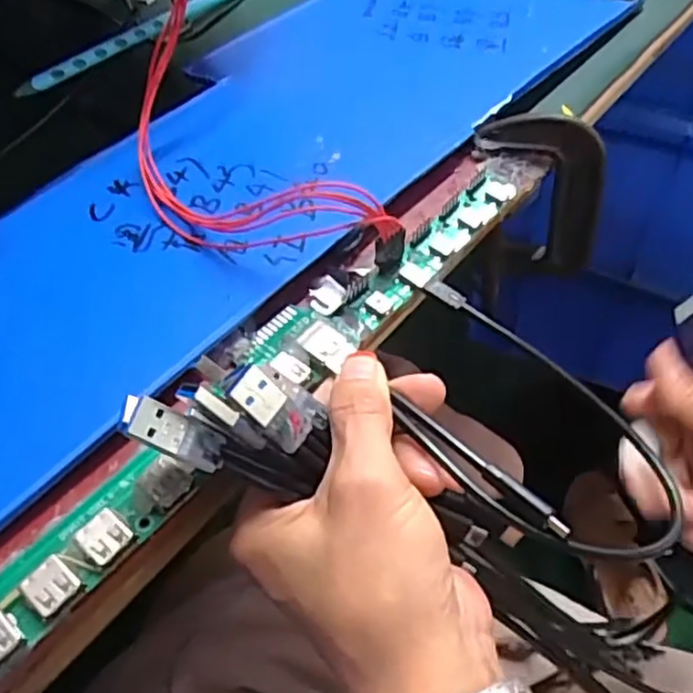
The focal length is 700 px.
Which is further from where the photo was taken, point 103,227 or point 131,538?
point 103,227

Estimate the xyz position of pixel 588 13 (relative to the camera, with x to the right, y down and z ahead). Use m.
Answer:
(0.137, -0.188, 0.394)

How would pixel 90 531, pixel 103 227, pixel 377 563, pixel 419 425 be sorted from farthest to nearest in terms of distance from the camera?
1. pixel 103 227
2. pixel 419 425
3. pixel 90 531
4. pixel 377 563

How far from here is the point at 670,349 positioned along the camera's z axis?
1.086 ft

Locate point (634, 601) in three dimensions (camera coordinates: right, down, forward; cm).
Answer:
(37.0, 32.7, 89.6)

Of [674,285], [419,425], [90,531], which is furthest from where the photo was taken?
[674,285]

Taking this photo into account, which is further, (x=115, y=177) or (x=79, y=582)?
(x=115, y=177)

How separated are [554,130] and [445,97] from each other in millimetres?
94

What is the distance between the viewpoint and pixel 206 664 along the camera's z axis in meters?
0.32

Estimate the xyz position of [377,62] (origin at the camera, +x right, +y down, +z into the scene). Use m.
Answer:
(0.016, -0.151, 0.371)

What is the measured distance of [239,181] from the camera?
302 mm

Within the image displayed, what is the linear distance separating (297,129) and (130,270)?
124mm

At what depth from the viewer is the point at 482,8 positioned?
1.290ft

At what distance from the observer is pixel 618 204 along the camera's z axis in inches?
23.41

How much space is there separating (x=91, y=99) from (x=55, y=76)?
0.03 m

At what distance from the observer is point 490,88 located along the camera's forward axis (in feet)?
1.22

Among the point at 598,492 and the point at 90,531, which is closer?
the point at 90,531

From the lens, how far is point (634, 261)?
0.64m

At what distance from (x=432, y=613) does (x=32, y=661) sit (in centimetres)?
11.6

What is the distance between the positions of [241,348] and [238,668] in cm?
16.5

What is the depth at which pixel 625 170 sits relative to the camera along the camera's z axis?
565 millimetres

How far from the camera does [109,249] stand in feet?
0.93

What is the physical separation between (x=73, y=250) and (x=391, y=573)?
0.18 metres
